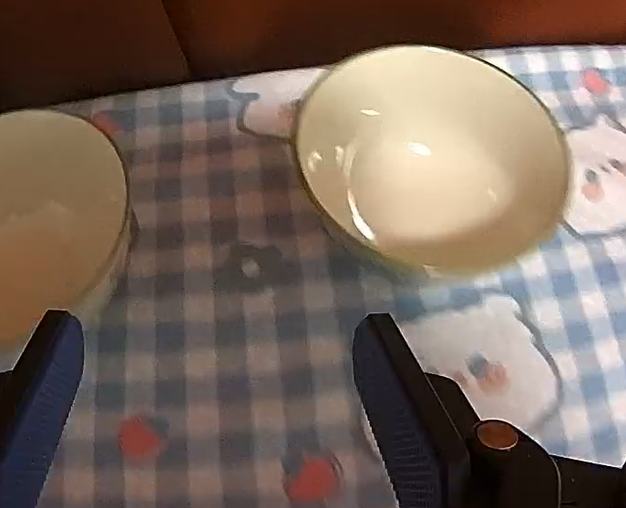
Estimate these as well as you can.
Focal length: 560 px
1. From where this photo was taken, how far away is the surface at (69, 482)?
Approximately 22.9 centimeters.
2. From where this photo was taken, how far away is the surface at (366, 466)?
Approximately 23.9 centimeters.
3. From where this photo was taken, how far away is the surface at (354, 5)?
Approximately 31.6 centimeters.
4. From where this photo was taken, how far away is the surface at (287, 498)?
Approximately 23.2 centimeters.
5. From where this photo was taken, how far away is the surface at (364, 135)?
Approximately 27.2 centimeters.
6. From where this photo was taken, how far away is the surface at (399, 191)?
Approximately 28.1 centimeters.
